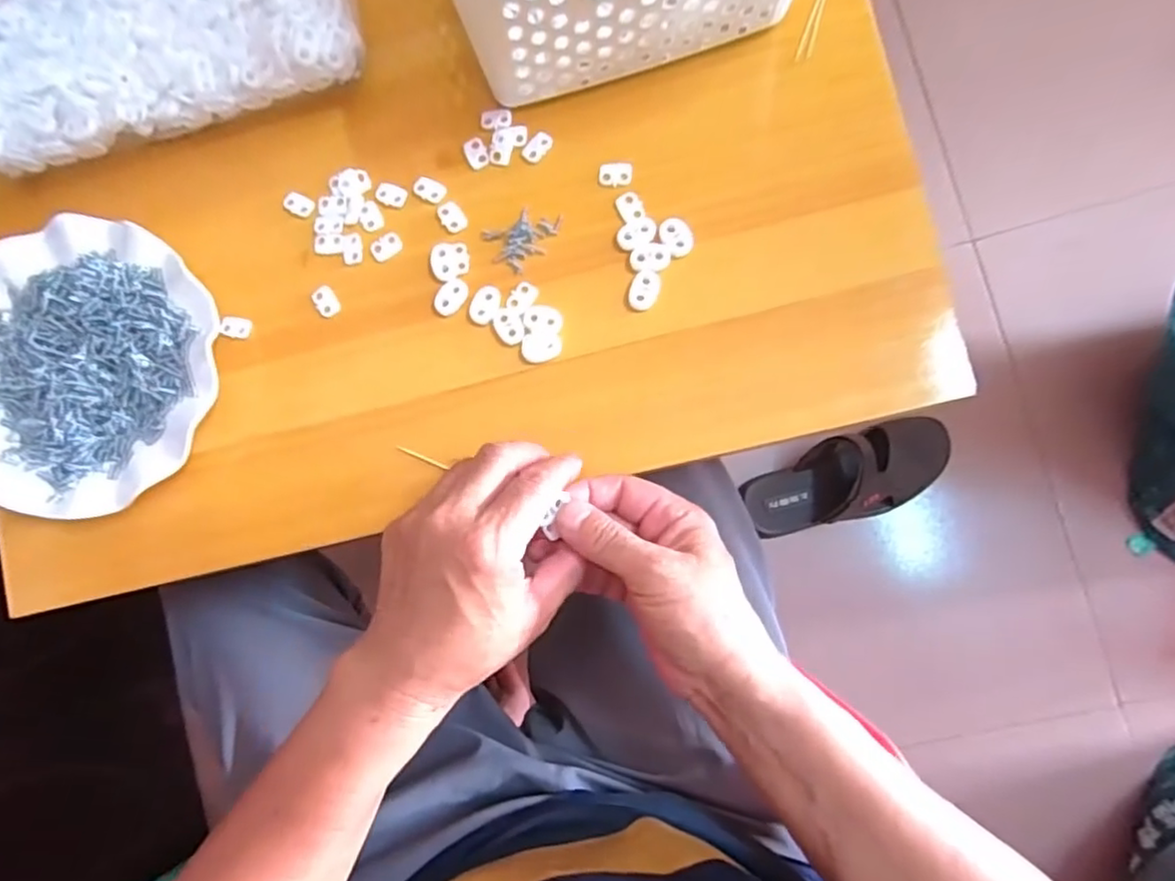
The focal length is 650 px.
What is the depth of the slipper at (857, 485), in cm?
79.2
